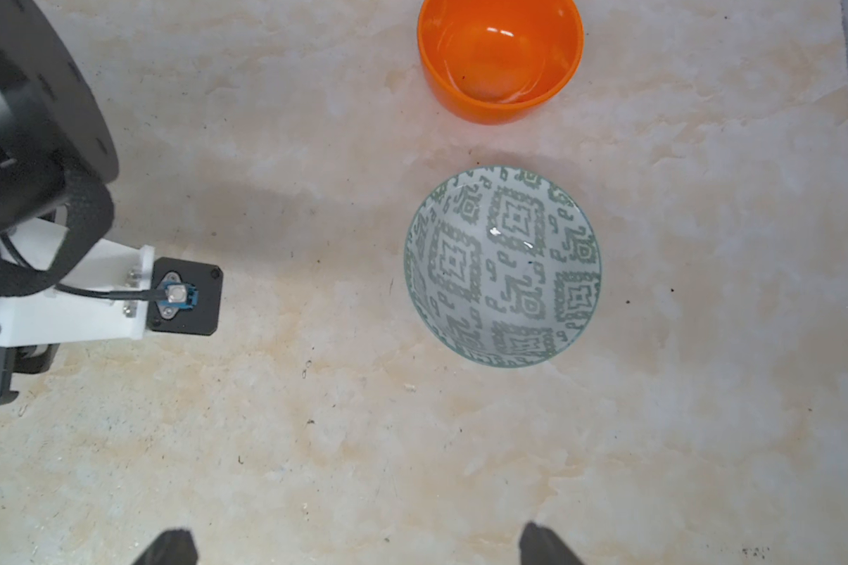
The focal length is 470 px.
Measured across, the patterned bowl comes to 11.4 cm.
